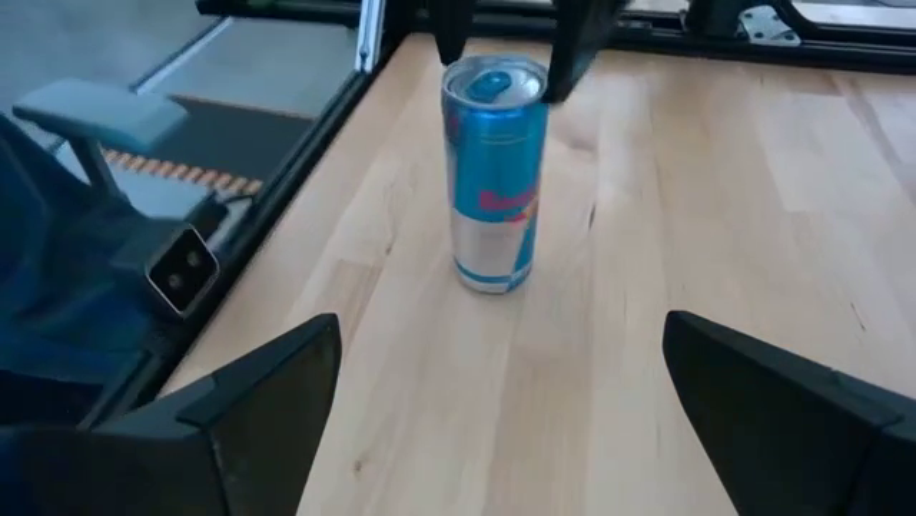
Operator: Where, left or right, would the metal bracket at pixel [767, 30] be in a left-right mirrored copy of the picture?
Robot: Left.
Operator: Where would the metal bracket land, top or bottom, once the image is given a quarter-turn clockwise?
Robot: Bottom.
